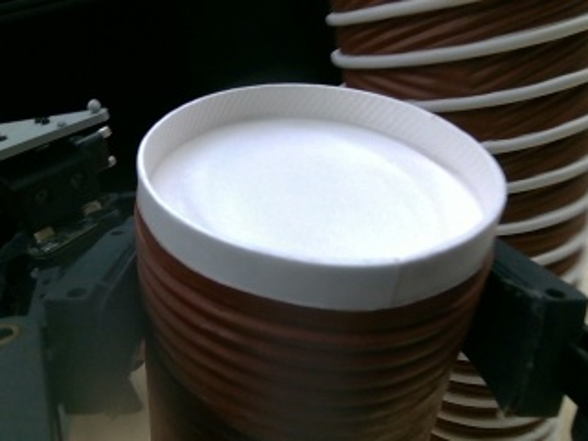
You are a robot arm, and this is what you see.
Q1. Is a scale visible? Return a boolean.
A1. False

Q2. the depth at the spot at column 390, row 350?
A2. 6.3 cm or so.

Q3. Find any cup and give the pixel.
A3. column 318, row 228

